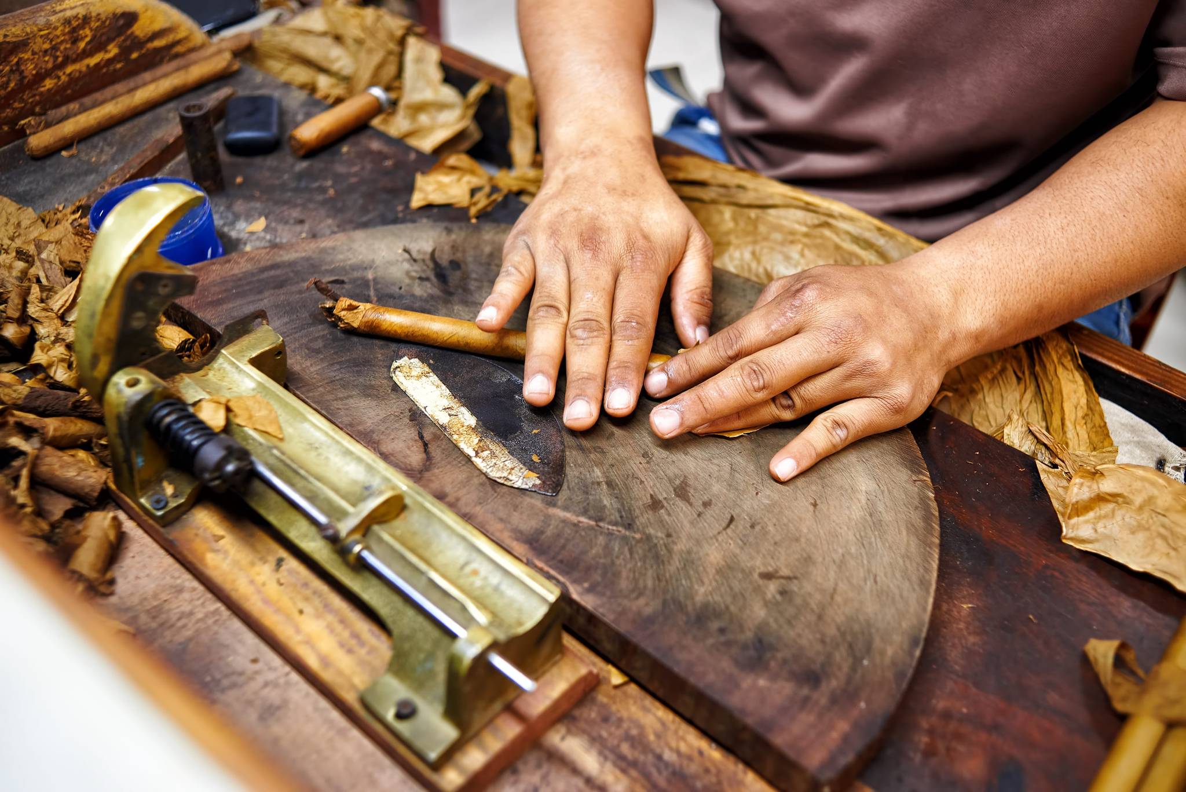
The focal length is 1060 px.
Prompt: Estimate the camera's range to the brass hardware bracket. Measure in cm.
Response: around 44.5 centimeters

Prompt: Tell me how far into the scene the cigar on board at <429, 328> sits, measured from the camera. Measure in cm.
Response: around 53.4 centimeters

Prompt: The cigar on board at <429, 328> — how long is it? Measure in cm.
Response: around 17.6 centimeters

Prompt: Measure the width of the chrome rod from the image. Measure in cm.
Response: around 0.5 centimeters

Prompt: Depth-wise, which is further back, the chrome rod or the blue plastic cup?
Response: the blue plastic cup

